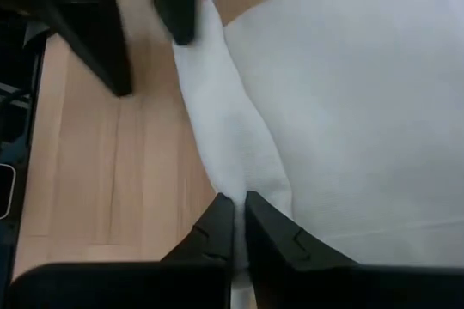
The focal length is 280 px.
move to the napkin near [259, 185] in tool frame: Right 7 mm, up 6 mm, forward 3 mm
